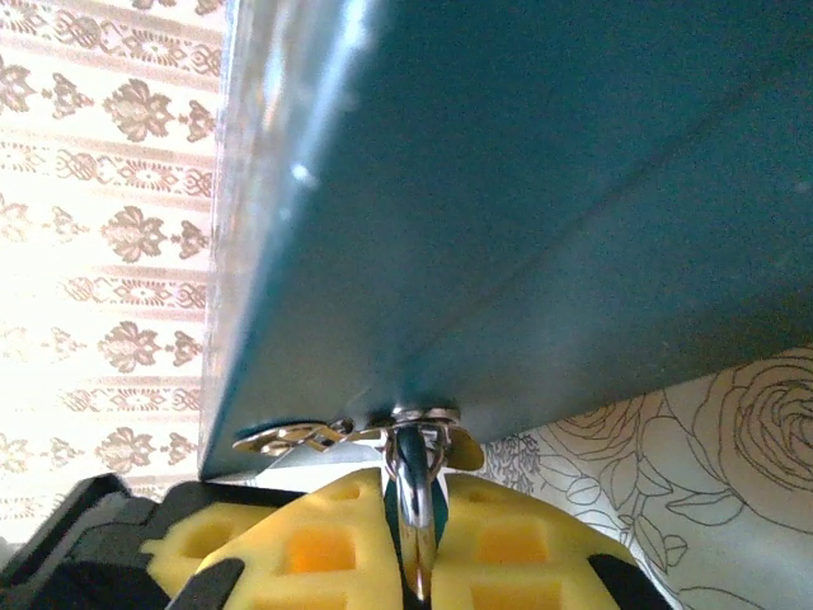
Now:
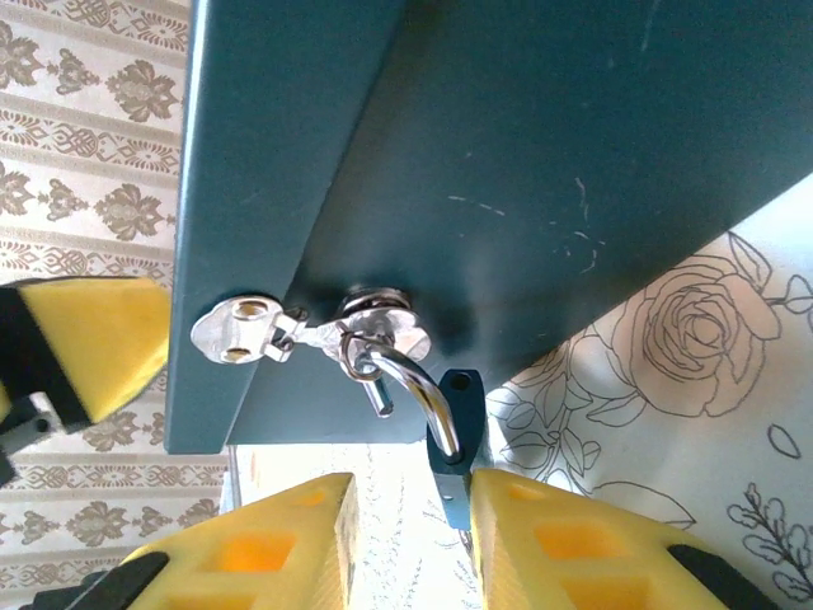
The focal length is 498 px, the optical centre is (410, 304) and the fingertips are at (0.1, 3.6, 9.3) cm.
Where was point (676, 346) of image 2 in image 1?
[779, 447]
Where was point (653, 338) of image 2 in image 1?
[748, 433]
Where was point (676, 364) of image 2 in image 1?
[780, 467]
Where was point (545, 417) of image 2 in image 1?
[614, 498]
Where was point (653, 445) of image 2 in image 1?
[756, 555]
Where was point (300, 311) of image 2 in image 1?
[344, 426]
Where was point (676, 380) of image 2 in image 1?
[782, 486]
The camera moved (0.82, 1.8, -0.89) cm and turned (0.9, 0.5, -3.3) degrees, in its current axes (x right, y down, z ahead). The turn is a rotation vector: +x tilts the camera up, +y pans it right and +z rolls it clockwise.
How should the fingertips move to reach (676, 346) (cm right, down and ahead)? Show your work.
Same point in image 1: (779, 447)
Lens distortion: small
Without the rotation = (779, 447) rotated by (-0.9, -0.5, 3.3) degrees = (765, 475)
Shift in y = 475 - 346 = 129 px
Pixels from centre = 475 - 304 = 171 px
Depth = (focal length * move down - pixels from centre * move ahead) / shift = (498 * 1.8 - 171 * (-0.89)) / 129 = (896.4 - (-152.19)) / 129 = 1048.59 / 129 = 8.1 cm
Right of the camera = (x - centre x) * depth / focal length = (676 - 410) * 8.1 / 498 = 4.3 cm
Down from the camera = (y - centre y) * depth / focal length = (346 - 304) * 8.1 / 498 = 0.7 cm
Offset = (right, down, depth) - fingertips = (4.3, 0.7, 8.1) - (0.1, 3.6, 9.3) = (4.2, -2.9, -1.2) cm
Between the fingers? no
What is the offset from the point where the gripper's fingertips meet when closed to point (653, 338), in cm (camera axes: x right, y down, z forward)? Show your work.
Same point in image 1: (748, 433)
Lens distortion: small
Without the rotation = (748, 433) rotated by (-0.9, -0.5, 3.3) degrees = (735, 460)
Shift in y = 460 - 338 = 122 px
Pixels from centre = 460 - 304 = 156 px
Depth = (focal length * move down - pixels from centre * move ahead) / shift = (498 * 1.8 - 156 * (-0.89)) / 122 = (896.4 - (-138.84)) / 122 = 1035.24 / 122 = 8.5 cm
Right of the camera = (x - centre x) * depth / focal length = (653 - 410) * 8.5 / 498 = 4.1 cm
Down from the camera = (y - centre y) * depth / focal length = (338 - 304) * 8.5 / 498 = 0.6 cm
Offset = (right, down, depth) - fingertips = (4.1, 0.6, 8.5) - (0.1, 3.6, 9.3) = (4.0, -3.0, -0.8) cm
Between the fingers? no
